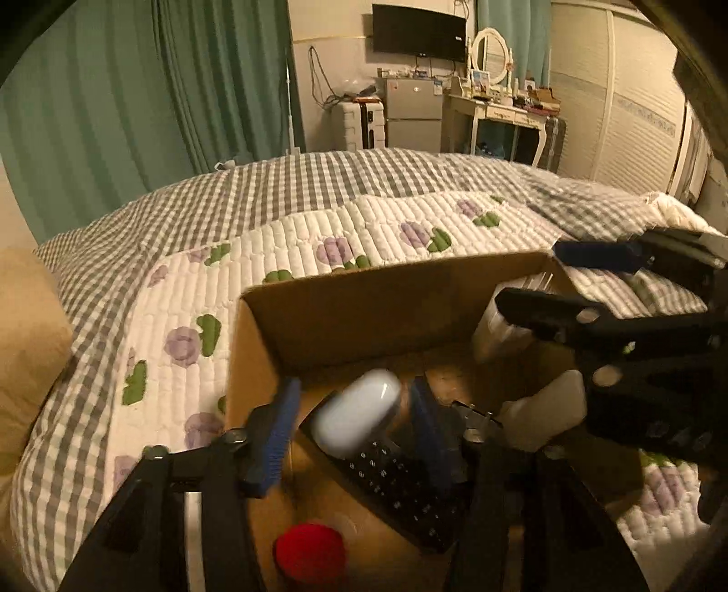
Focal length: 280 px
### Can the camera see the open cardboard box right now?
yes

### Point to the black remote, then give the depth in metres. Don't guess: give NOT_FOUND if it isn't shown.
[396, 482], 0.165 m

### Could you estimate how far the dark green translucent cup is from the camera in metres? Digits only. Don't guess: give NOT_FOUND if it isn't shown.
NOT_FOUND

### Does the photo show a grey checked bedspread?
yes

